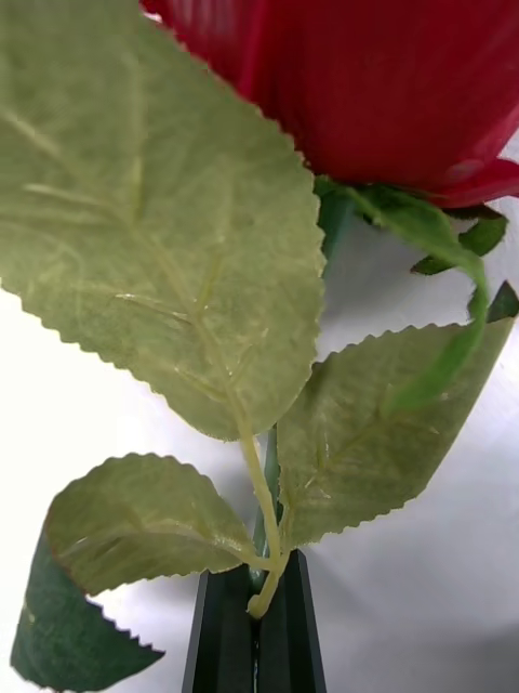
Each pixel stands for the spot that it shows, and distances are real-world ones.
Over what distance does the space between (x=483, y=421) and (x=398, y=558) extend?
0.040 metres

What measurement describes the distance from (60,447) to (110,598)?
41 millimetres

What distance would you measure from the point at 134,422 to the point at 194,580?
0.139 ft

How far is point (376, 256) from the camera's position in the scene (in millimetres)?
98

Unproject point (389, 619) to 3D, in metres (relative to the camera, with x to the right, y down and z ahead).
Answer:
(0.034, 0.070, 0.107)

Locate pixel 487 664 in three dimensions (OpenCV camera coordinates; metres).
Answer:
(0.059, 0.081, 0.107)

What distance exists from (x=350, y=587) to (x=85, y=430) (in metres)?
0.077

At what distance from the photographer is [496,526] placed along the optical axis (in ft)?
0.344

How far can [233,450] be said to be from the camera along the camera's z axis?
0.342ft

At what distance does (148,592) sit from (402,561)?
0.065 m

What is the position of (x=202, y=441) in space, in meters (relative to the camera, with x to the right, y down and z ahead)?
(-0.013, 0.023, 0.104)

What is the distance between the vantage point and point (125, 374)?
0.103 m

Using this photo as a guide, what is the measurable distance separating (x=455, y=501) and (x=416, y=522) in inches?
0.43

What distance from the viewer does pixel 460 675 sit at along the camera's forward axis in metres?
0.108

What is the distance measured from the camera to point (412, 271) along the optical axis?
0.098 meters

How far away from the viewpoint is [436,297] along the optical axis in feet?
0.330

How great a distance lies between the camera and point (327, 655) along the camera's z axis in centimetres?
10.7

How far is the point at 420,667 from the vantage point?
0.108 meters
